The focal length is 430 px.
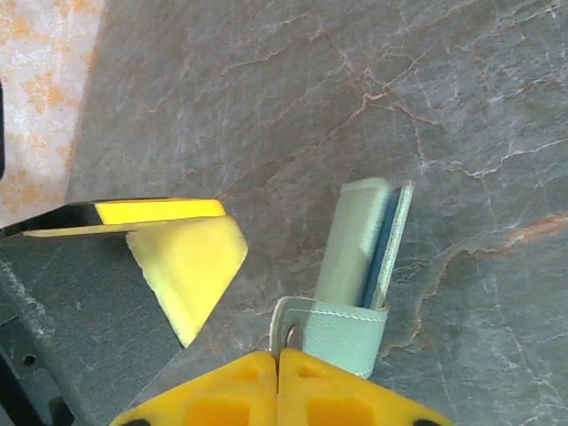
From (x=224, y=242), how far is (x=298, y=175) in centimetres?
12.2

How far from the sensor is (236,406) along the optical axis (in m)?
0.071

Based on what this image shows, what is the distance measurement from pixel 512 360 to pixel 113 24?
0.560 metres

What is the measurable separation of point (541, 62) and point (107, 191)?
399mm

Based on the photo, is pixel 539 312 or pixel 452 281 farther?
pixel 452 281

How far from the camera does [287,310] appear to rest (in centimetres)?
10.1

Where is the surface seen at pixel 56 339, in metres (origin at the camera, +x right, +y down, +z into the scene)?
(-0.059, 0.033, 0.110)

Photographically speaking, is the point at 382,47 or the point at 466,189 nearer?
the point at 466,189

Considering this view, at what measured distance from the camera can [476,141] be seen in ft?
0.590

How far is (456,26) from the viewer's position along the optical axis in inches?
7.73

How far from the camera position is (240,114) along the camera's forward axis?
30.3 centimetres

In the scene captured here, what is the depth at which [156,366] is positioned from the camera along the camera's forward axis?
117 mm

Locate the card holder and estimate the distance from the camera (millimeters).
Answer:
(364, 248), 138 millimeters

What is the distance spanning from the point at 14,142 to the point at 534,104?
61.3 cm

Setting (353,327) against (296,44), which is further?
(296,44)

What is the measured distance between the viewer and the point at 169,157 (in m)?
0.364

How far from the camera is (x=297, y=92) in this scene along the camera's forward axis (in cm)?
26.5

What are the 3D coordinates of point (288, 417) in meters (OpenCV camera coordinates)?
(0.001, 0.031, 0.065)
